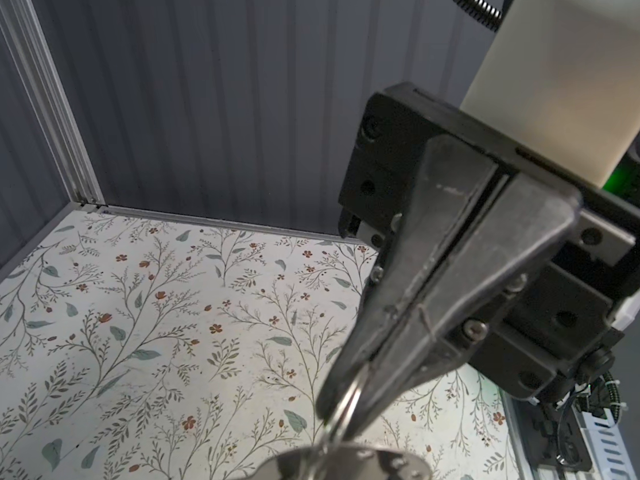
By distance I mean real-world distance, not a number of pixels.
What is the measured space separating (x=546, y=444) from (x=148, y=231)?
2.139 feet

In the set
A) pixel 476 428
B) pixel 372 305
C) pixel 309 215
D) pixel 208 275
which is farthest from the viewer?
pixel 309 215

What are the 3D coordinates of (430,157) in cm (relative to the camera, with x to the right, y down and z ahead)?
(3.2, -2.1, 11.1)

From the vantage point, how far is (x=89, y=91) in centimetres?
67.4

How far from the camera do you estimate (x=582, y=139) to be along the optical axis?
0.117 meters

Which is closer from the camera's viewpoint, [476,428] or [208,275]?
[476,428]

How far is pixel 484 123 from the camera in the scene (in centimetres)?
13.3

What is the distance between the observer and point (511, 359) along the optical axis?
0.436 feet

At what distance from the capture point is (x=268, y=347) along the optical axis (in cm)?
50.9

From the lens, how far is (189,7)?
57.9 cm

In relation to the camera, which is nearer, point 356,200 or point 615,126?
point 615,126

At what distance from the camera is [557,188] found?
0.350ft

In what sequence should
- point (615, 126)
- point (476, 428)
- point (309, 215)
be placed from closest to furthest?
point (615, 126), point (476, 428), point (309, 215)

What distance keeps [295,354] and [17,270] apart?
0.434 m

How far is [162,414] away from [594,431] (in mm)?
511

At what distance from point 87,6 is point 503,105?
66.7 cm

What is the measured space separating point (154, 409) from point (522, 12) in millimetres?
474

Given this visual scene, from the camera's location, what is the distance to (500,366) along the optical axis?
0.447 feet

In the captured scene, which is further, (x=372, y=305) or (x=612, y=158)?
(x=612, y=158)

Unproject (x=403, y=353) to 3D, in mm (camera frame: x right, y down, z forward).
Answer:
(18, 23, 80)

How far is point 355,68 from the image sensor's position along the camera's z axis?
1.935 ft

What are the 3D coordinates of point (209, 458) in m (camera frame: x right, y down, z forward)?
(-0.117, 0.218, 0.398)

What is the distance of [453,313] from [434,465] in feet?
1.287
